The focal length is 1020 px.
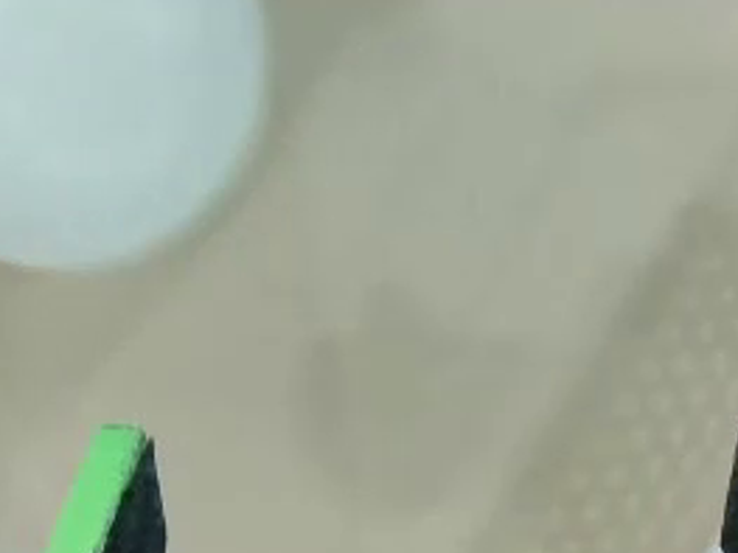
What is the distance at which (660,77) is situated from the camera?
0.281 m

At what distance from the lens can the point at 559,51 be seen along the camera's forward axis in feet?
0.912

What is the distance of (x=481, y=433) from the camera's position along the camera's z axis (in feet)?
0.892

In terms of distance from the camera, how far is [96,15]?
0.165 m

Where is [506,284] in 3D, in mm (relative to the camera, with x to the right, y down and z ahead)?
(37, 3, 274)

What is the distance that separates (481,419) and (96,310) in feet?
0.348

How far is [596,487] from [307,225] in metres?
0.107

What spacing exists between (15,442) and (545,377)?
0.144m

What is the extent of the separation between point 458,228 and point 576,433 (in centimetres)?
6.5

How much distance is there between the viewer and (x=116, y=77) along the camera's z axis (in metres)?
0.188

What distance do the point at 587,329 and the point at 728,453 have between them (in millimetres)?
57

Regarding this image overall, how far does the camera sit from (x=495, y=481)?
272 mm

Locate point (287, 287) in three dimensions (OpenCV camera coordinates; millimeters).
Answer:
(-21, 3, 267)

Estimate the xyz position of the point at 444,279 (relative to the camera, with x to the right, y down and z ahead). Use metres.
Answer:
(0.020, 0.001, 0.272)

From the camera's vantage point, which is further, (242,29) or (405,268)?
(405,268)

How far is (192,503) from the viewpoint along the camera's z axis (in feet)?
0.862

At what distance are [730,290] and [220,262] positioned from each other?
0.145 meters

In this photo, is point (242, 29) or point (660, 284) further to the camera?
point (660, 284)

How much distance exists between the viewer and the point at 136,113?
204 mm

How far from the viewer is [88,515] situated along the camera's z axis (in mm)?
118

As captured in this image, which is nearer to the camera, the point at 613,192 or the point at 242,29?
the point at 242,29
